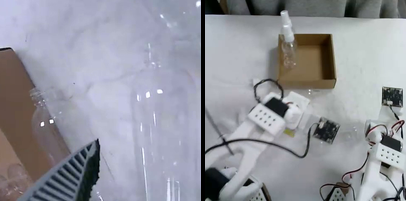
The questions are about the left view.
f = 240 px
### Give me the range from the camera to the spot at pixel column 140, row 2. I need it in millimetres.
168 millimetres

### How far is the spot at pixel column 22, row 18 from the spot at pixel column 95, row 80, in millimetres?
85 millimetres

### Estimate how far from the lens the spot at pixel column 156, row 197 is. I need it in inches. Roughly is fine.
8 inches

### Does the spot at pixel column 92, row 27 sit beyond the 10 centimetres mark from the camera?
yes

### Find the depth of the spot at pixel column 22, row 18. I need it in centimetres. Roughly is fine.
22 centimetres

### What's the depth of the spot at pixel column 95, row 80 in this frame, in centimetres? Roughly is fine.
21 centimetres

